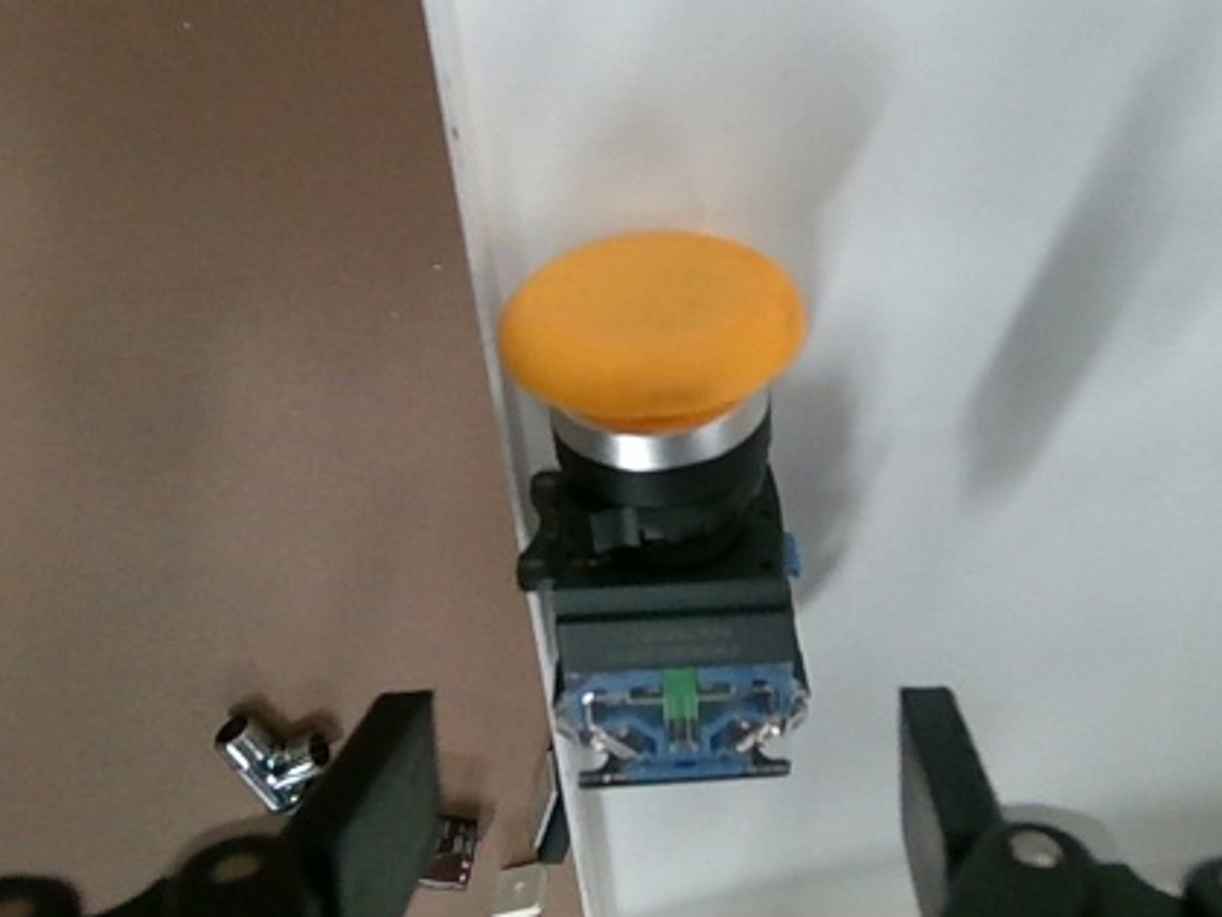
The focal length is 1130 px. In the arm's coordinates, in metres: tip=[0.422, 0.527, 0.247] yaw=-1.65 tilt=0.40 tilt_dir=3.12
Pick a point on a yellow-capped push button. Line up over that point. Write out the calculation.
Yellow-capped push button: pixel (638, 333)
Going straight down, the gripper lands at: (673, 419)
Offset right in the image ≈ -0.007 m
Offset up in the image ≈ 0.014 m
Image right, in the arm's axes = (cos(yaw), sin(yaw)) = (cos(-1.65), sin(-1.65)) = (-0.079, -0.997)
Image up, in the arm's axes = (-sin(yaw), cos(yaw)) = (0.997, -0.079)
Move = offset right × image right + offset up × image up = -0.007 × (-0.079, -0.997) + 0.014 × (0.997, -0.079) = (0.015, 0.006) m
Target = tip + move = (0.422, 0.527) + (0.015, 0.006) = (0.437, 0.533) m
Length of the move = √(0.015² + 0.006²) = 0.016 m
Lined up to begin with (within 0.02 m)? 0.016 < 0.02, so yes
